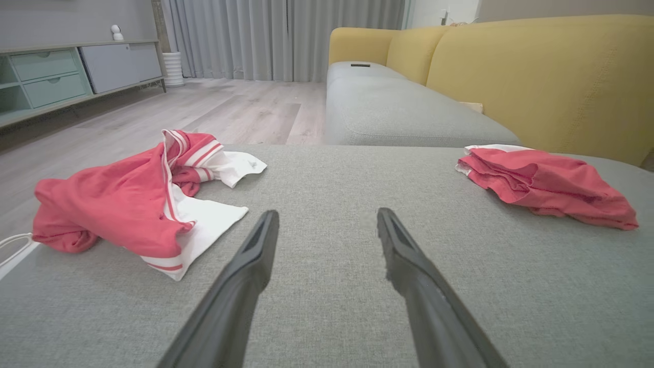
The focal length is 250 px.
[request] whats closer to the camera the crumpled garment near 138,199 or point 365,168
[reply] The crumpled garment near 138,199
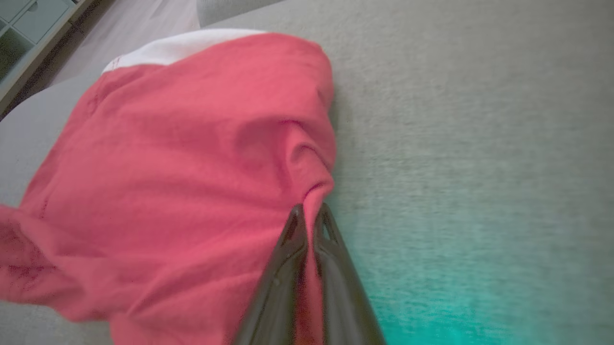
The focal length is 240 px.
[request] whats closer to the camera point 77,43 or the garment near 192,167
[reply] The garment near 192,167
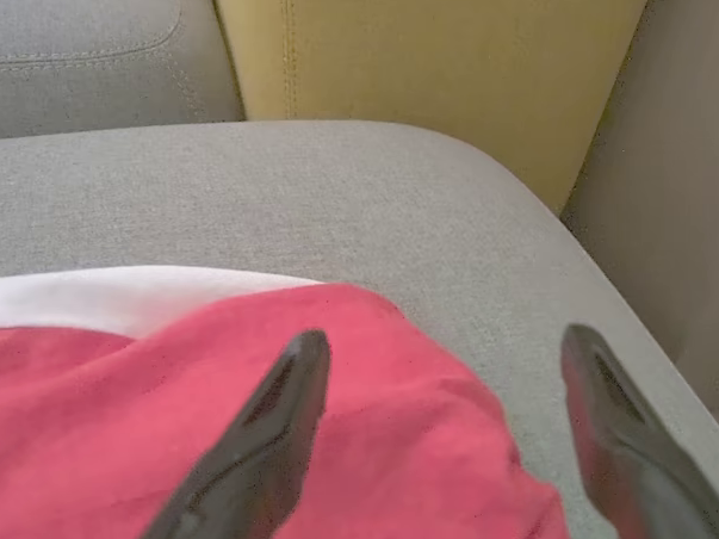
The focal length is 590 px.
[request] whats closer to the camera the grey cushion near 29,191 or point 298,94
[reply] The grey cushion near 29,191
